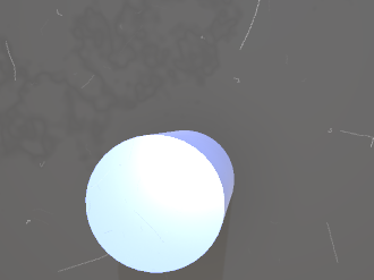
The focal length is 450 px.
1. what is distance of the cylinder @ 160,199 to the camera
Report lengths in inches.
I'd say 6.9 in.
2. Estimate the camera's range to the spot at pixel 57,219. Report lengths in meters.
0.260 m or so.
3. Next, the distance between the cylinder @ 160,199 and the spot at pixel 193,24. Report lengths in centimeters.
The distance is about 10.9 cm.
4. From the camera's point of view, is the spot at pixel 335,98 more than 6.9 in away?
yes
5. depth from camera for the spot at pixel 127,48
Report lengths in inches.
I'd estimate 9.8 in.
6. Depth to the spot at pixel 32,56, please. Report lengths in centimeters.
It's roughly 25.7 cm from the lens.
